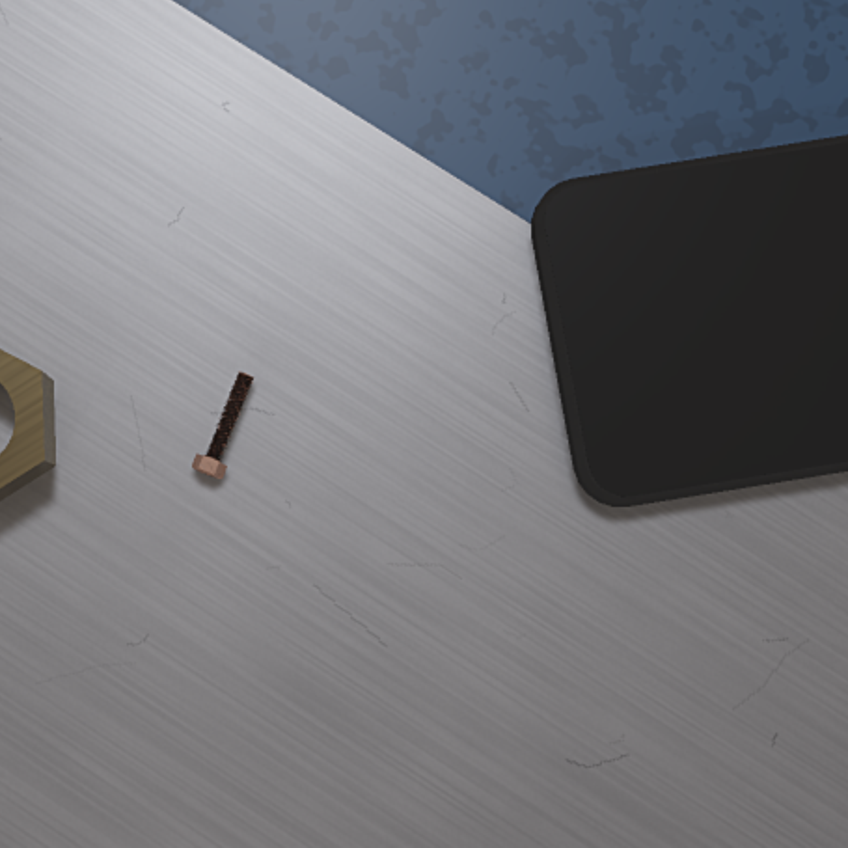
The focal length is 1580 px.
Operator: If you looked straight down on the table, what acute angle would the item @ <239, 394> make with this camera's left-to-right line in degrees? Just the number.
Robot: 69
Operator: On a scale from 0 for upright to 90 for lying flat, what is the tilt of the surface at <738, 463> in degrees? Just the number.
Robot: 90
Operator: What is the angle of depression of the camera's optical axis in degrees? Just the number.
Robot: 83
